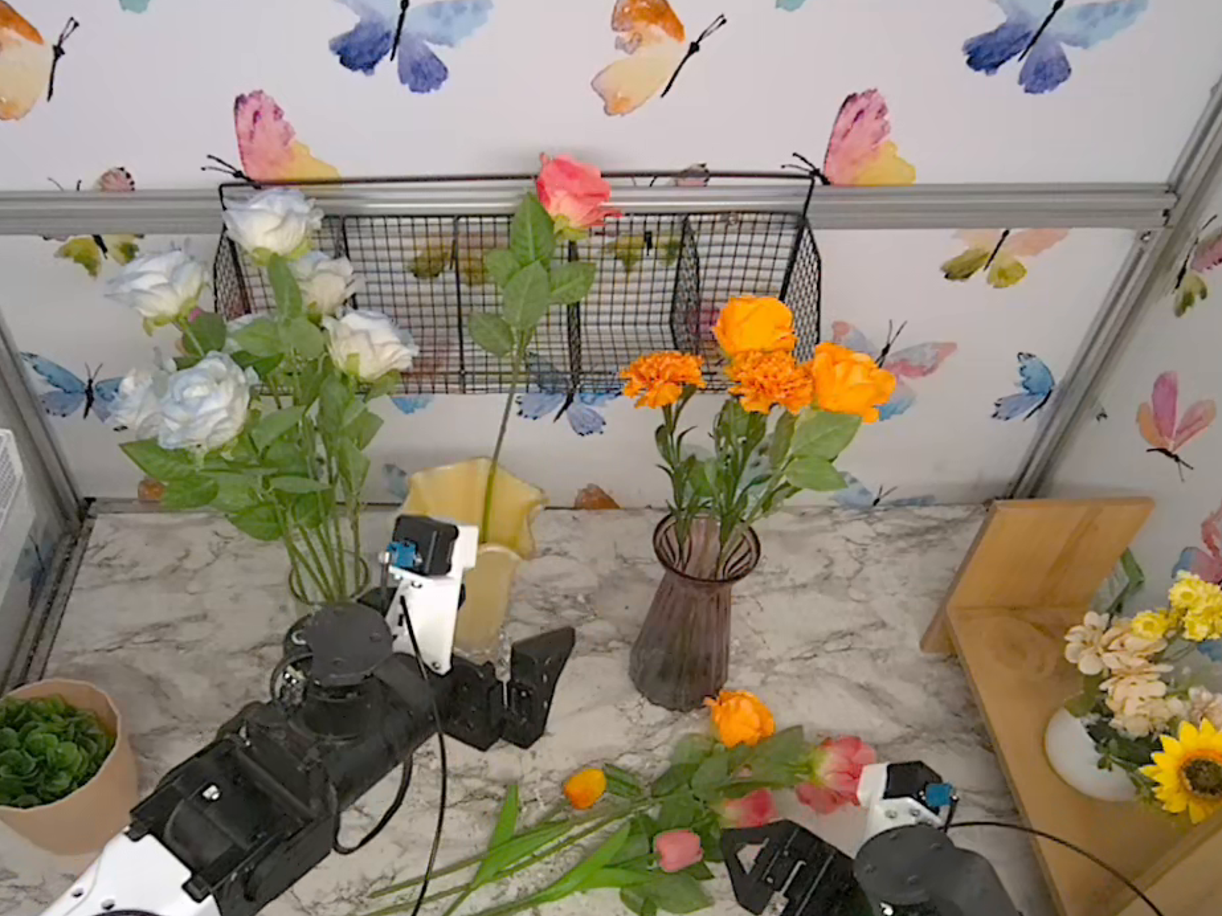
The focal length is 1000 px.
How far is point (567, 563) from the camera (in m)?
1.19
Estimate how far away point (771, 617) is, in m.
1.14
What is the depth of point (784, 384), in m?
0.82
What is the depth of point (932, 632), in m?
1.07
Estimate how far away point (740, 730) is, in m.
0.99
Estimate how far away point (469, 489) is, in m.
0.97
